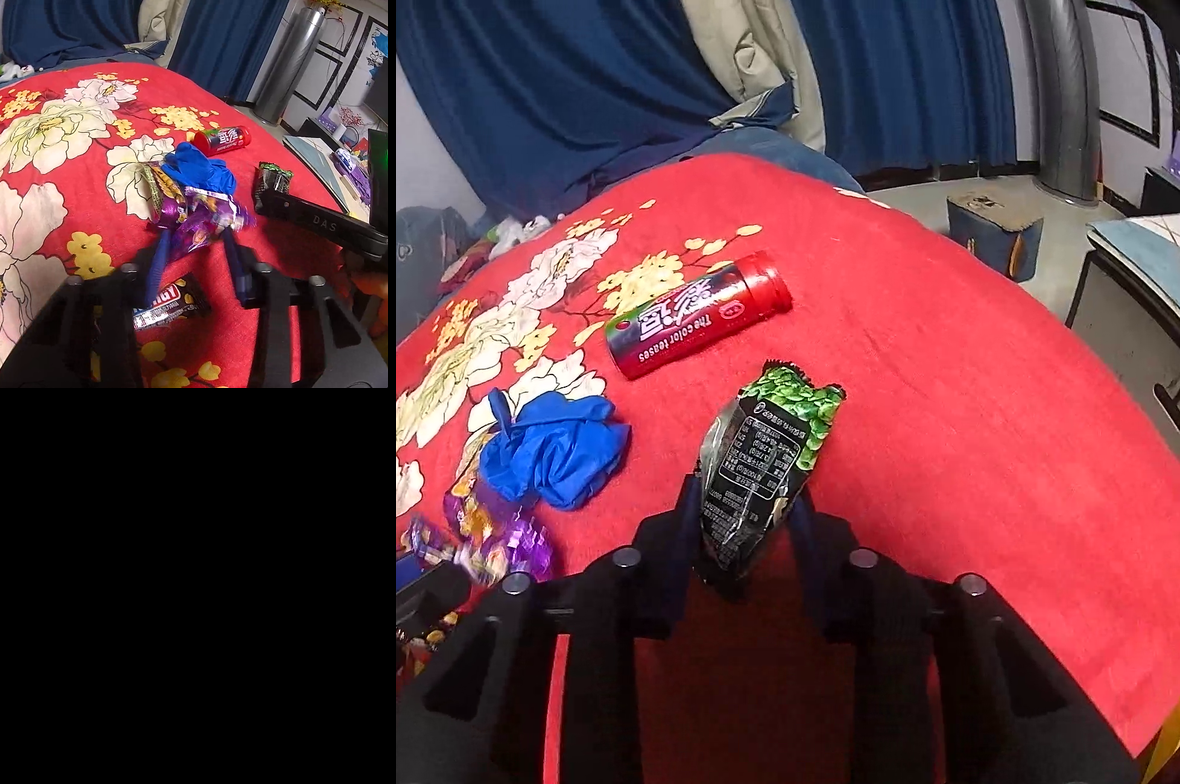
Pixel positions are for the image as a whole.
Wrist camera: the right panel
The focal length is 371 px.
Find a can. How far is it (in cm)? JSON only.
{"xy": [696, 313], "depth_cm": 17.2}
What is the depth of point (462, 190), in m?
1.15
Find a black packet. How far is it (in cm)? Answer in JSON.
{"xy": [760, 476], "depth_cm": 10.8}
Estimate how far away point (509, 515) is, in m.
0.12
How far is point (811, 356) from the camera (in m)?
0.16
